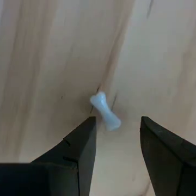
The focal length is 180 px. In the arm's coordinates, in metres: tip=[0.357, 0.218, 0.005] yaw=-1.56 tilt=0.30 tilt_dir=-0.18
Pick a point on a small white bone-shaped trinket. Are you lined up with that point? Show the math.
Small white bone-shaped trinket: at (105, 111)
Spot straight below the gripper: (120, 125)
Gap right in the image ≈ -0.010 m
Gap up in the image ≈ 0.010 m
Image right, in the arm's axes = (cos(yaw), sin(yaw)) = (cos(-1.56), sin(-1.56)) = (0.011, -1.000)
Image up, in the arm's axes = (-sin(yaw), cos(yaw)) = (1.000, 0.011)
Move = gap right * image right + gap up * image up = -0.010 * (0.011, -1.000) + 0.010 * (1.000, 0.011) = (0.010, 0.010) m
Goal = tip + move = (0.357, 0.218) + (0.010, 0.010) = (0.367, 0.228) m
Length of the move = sqrt(0.010^2 + 0.010^2) = 0.014 m
Lined up (within 0.02 m)? 0.014 < 0.02, so yes
